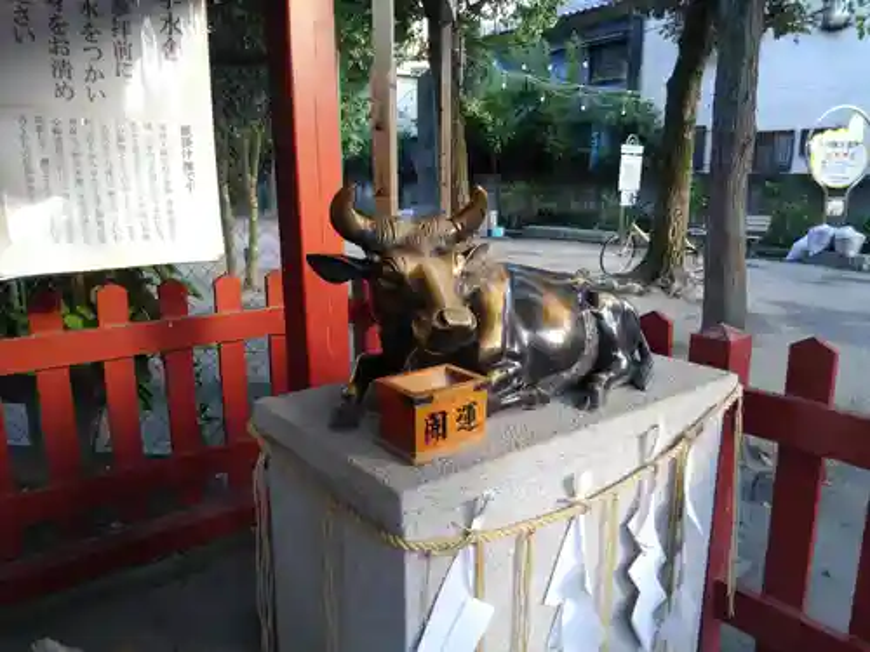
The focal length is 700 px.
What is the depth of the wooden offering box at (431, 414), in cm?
131.6
